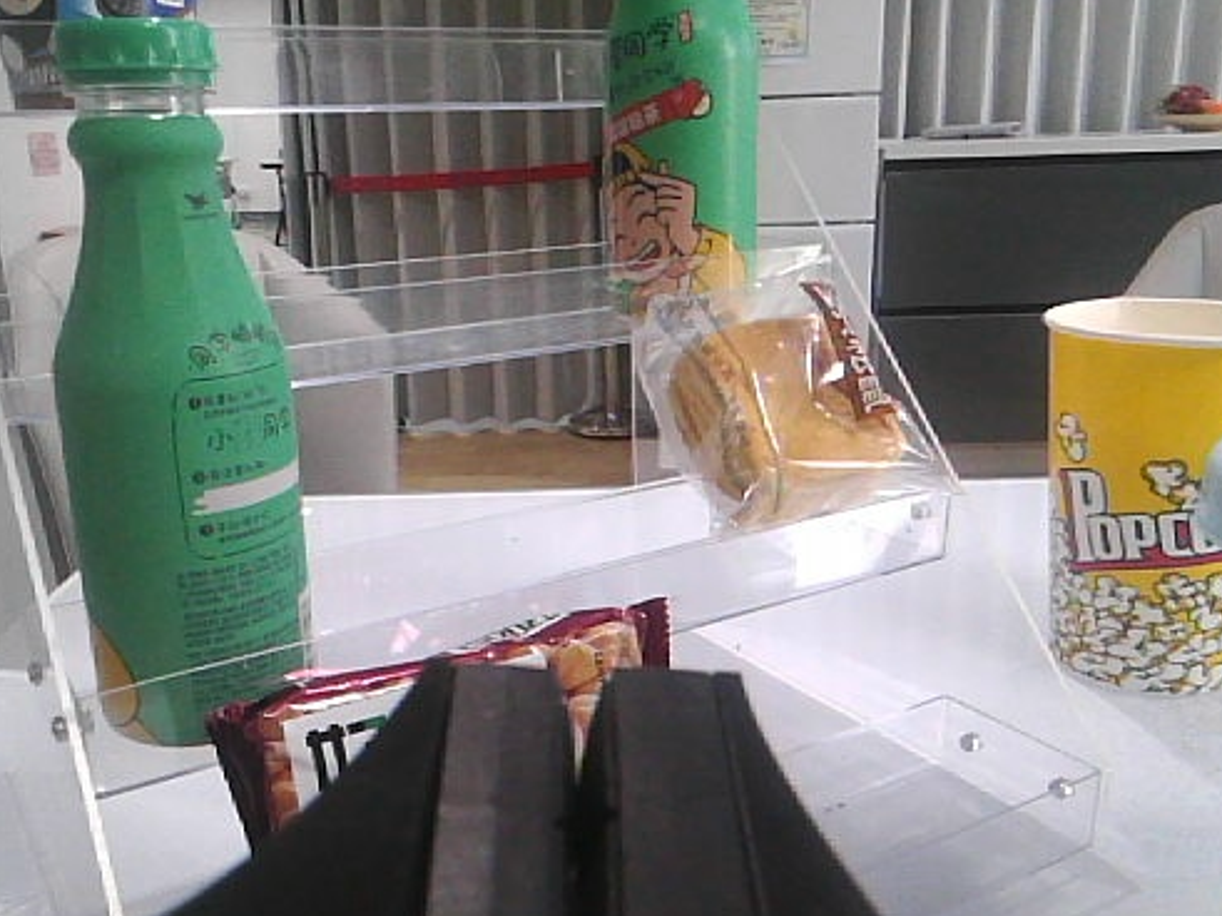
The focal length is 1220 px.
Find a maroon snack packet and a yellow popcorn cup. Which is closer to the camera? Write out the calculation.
Maroon snack packet: at (324, 733), depth ≈ 33.1 cm
Yellow popcorn cup: at (1168, 494), depth ≈ 55.6 cm
Depths: 33.1 < 55.6
Closer to the camera: maroon snack packet
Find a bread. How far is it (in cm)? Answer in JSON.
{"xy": [785, 409], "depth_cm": 45.9}
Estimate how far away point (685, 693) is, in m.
0.110
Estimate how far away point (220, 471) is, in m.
0.346
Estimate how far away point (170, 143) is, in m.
0.331
